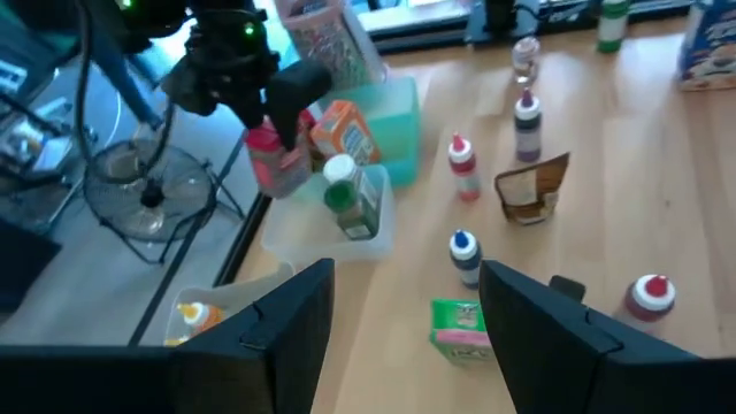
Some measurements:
Looking at this photo, what's the depth of the green packet @ (458, 337), in centimetres?
32.3
What's the forward offset of the blue-capped bottle @ (466, 254) from the fingertips along the tool axis, in centimetres?
25.9
is the gripper right of the blue-capped bottle @ (466, 254)
Nope
Which way to the green packet @ (458, 337) from the tool tip, left or right?
right
From the camera's perspective on the wrist, up or down to point at the green packet @ (458, 337)?
down
